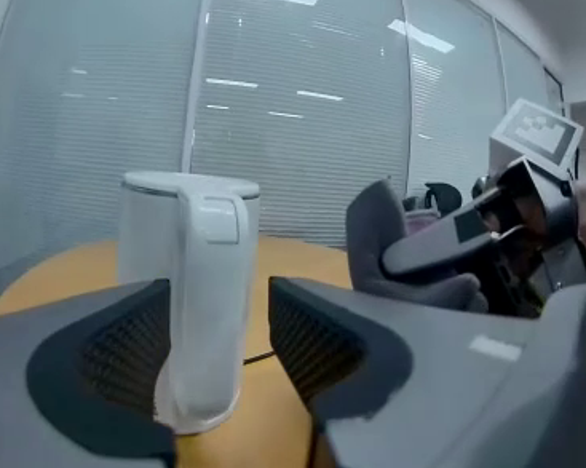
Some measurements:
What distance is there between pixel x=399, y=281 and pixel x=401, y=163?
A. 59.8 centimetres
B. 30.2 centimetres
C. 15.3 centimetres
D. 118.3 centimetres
D
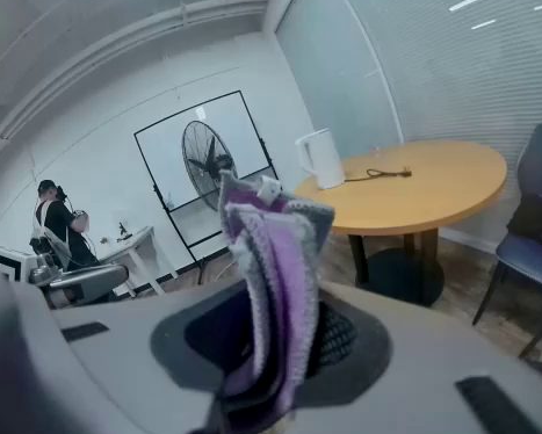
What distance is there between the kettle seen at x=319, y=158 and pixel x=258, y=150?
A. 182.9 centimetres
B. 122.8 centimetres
B
